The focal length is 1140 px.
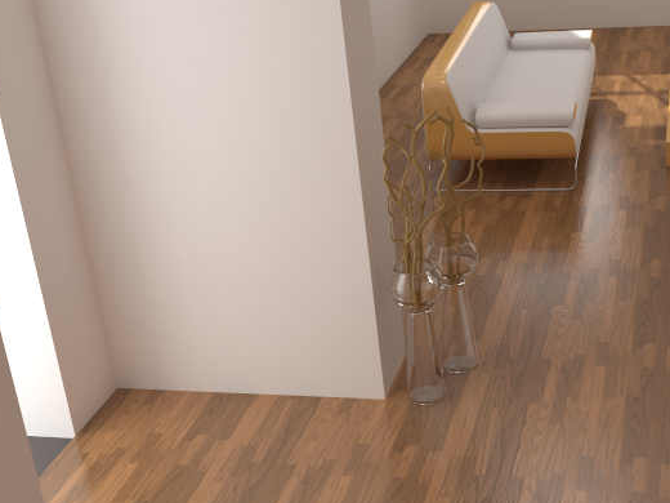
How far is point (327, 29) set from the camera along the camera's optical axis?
3.82 m

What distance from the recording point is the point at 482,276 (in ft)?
17.3

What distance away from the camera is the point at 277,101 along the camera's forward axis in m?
3.99

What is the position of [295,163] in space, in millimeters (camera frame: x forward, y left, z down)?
(4068, 138, -313)

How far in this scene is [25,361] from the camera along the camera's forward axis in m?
4.33

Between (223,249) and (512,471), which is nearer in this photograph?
(512,471)

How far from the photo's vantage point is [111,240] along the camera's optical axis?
4428 mm

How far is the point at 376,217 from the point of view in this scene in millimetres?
4233

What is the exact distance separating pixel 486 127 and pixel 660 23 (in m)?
3.85

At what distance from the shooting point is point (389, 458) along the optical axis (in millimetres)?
4005

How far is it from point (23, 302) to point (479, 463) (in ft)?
5.67

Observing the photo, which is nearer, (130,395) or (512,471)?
(512,471)

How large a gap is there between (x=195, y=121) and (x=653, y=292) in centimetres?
215

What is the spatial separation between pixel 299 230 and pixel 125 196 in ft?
2.23

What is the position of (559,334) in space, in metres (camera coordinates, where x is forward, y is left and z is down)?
(4.67, -0.93, 0.34)

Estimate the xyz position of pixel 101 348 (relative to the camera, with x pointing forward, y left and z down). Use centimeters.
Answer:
(459, 91, 38)

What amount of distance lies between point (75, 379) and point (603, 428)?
1.97 metres

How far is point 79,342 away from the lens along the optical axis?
443cm

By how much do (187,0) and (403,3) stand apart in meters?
5.35

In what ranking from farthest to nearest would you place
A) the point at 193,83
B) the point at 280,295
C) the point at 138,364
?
1. the point at 138,364
2. the point at 280,295
3. the point at 193,83

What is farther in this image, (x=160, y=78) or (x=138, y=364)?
(x=138, y=364)

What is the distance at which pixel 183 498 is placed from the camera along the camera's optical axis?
3.95 metres

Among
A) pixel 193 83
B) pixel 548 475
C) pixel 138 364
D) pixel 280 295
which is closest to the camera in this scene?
pixel 548 475
